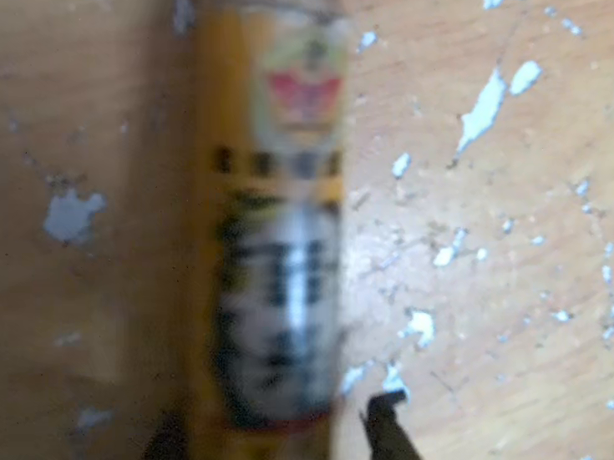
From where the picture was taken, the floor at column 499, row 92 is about 0.104 m away.
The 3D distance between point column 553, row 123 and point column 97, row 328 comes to 0.090 m.
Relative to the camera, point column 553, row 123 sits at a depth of 0.110 m.
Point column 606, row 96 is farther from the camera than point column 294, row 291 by 0.035 m.
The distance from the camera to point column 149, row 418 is 0.099 m.
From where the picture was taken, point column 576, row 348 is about 0.130 m away.
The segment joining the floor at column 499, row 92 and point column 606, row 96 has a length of 0.025 m.
